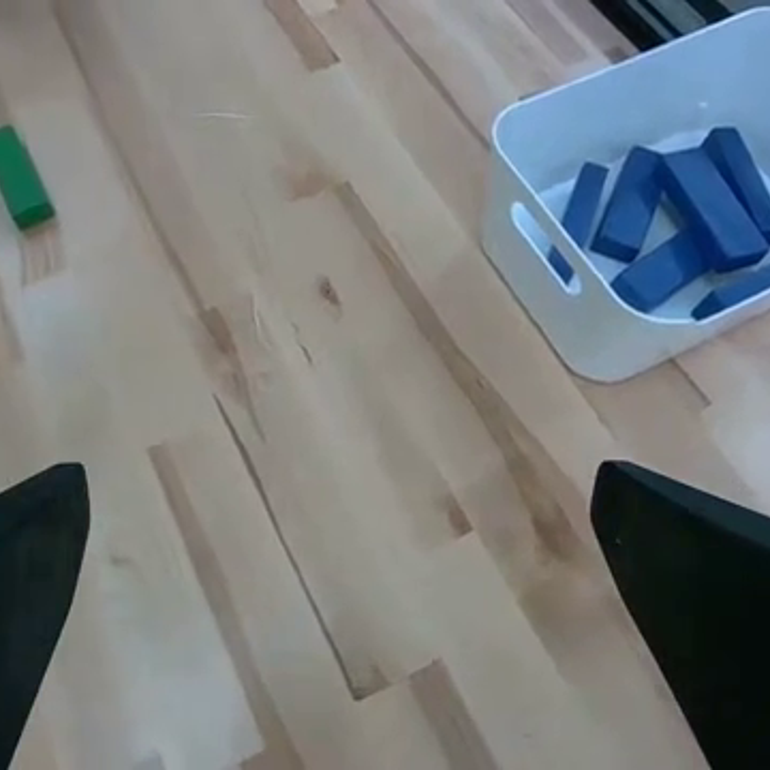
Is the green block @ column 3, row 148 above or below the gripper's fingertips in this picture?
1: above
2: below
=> 1: above
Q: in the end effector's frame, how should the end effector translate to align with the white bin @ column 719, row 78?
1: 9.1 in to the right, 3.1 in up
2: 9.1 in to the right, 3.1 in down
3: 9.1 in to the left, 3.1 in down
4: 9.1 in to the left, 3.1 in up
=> 1: 9.1 in to the right, 3.1 in up
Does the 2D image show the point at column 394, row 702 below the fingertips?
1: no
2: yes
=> 2: yes
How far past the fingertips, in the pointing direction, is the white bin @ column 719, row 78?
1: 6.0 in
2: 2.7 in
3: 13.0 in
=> 3: 13.0 in
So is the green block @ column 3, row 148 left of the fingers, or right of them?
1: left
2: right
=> 1: left
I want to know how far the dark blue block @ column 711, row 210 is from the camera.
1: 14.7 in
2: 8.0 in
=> 1: 14.7 in
